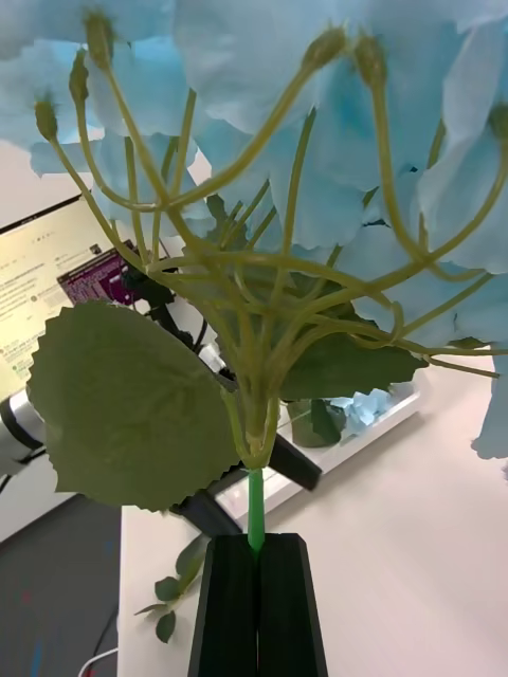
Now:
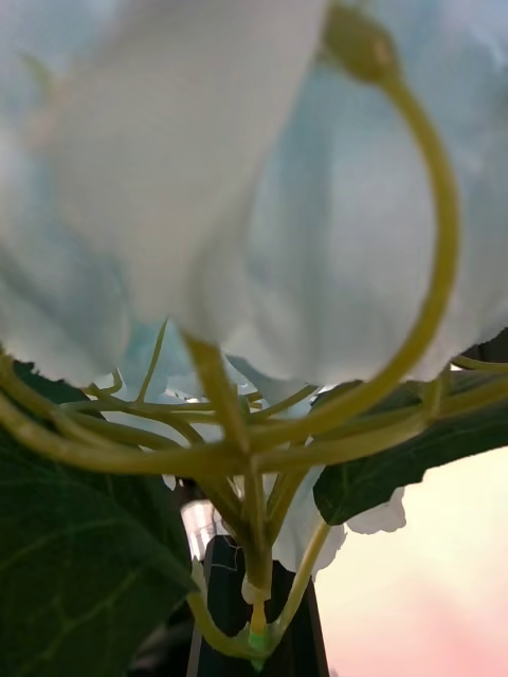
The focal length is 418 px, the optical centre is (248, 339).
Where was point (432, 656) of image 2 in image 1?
[467, 618]
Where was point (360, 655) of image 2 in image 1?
[396, 629]
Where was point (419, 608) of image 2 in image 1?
[447, 572]
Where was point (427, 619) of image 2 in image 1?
[456, 581]
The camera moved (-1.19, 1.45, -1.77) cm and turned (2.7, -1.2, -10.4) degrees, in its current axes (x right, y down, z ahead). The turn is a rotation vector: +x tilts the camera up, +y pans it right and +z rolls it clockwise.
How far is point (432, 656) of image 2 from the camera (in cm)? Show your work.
In image 1: (467, 618)
Lens distortion: small
Without the rotation = (467, 618) rotated by (-2.7, 1.2, 10.4) degrees = (428, 688)
Disparity in y = 688 − 656 = 32 px
Pixels from centre = 688 − 339 = 349 px
Depth = (focal length × move down − pixels from centre × move ahead) / disparity = (418 × 1.45 − 349 × (-1.77)) / 32 = (606.1 − (-617.73)) / 32 = 1223.83 / 32 = 38.2 cm
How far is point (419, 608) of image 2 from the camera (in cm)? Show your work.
In image 1: (447, 572)
Lens distortion: small
Without the rotation = (447, 572) rotated by (-2.7, 1.2, 10.4) degrees = (415, 635)
Disparity in y = 635 − 608 = 27 px
Pixels from centre = 635 − 339 = 296 px
Depth = (focal length × move down − pixels from centre × move ahead) / disparity = (418 × 1.45 − 296 × (-1.77)) / 27 = (606.1 − (-523.92)) / 27 = 1130.02 / 27 = 41.9 cm
